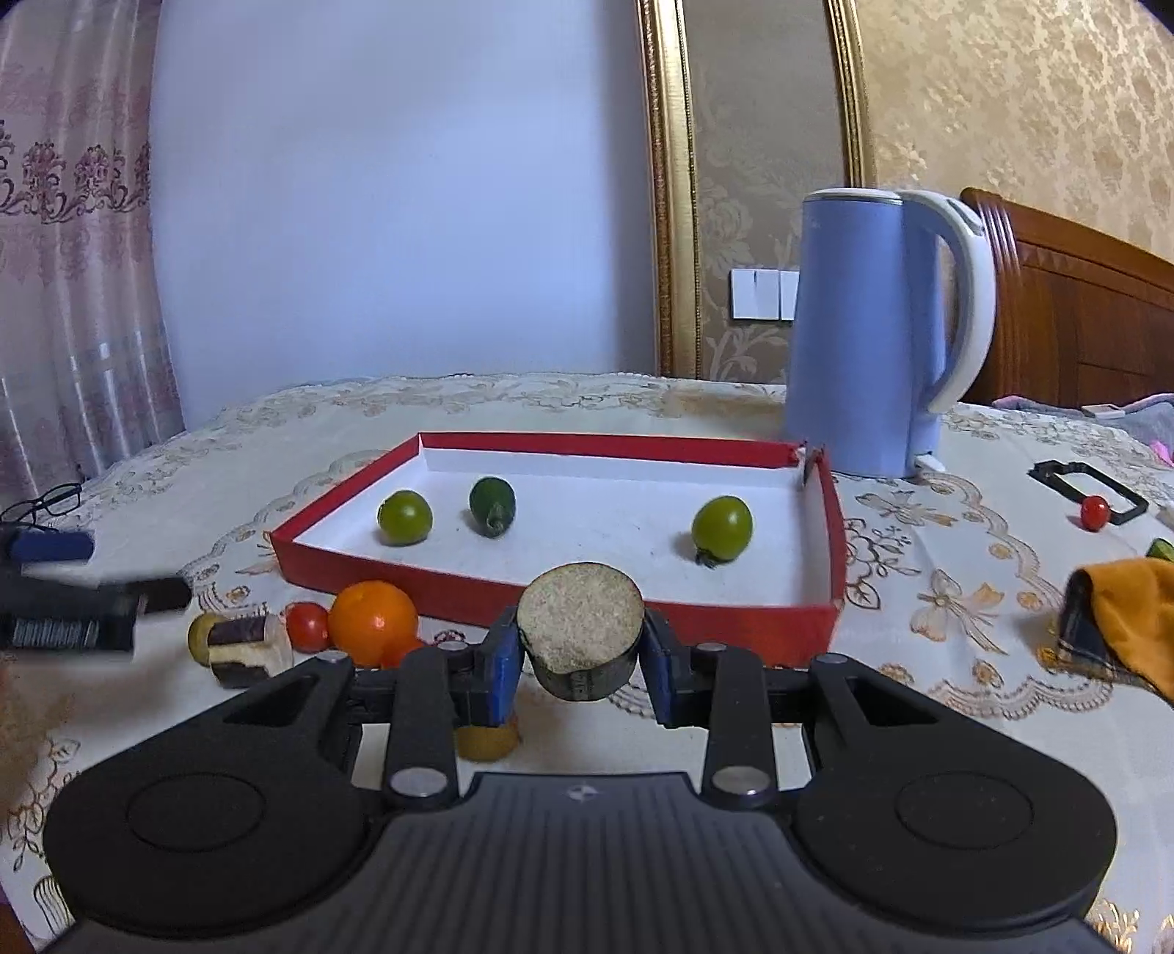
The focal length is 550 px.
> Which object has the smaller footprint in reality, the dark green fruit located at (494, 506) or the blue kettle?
The dark green fruit.
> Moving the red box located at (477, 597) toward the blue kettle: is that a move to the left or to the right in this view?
Right.
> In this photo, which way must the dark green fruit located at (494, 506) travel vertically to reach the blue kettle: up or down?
Up.
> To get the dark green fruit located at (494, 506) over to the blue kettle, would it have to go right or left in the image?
Right.
